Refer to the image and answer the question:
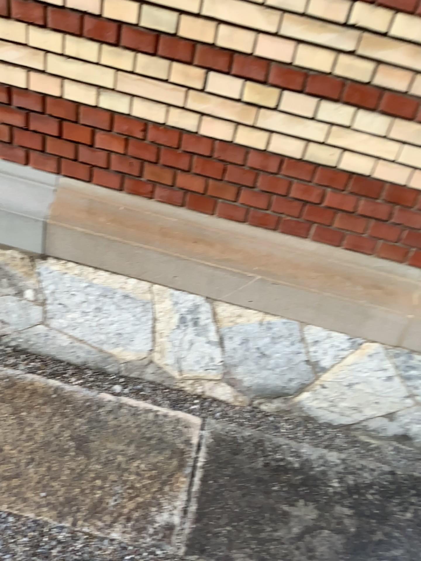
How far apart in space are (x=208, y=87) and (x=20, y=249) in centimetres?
96

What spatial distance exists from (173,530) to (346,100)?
1.56 m

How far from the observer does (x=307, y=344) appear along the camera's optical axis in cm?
190

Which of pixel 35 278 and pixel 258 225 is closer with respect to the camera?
pixel 258 225

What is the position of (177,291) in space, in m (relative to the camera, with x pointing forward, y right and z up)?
(1.86, -0.13, -0.07)

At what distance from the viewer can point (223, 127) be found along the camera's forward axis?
1614 mm

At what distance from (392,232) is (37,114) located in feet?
4.53

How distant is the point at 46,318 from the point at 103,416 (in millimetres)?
495

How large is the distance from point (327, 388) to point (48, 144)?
1.51 metres

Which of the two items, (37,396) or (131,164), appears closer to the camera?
(131,164)

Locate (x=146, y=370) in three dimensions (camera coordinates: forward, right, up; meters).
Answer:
(2.09, -0.28, -0.43)

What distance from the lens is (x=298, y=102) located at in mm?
1545

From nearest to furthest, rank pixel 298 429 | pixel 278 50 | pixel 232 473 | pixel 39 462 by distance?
pixel 278 50, pixel 39 462, pixel 232 473, pixel 298 429

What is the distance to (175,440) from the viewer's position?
6.23 ft

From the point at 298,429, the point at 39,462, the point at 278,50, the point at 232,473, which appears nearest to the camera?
the point at 278,50

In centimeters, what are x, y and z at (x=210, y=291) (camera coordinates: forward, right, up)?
(184, 0, -7)

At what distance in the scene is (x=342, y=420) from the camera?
210cm

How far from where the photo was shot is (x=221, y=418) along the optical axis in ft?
6.73

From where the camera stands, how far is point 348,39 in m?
1.44

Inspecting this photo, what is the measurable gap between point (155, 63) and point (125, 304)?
932mm

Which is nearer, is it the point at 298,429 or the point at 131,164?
the point at 131,164

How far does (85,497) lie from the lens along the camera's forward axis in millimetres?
1615

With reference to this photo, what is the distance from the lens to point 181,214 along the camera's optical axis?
180 centimetres
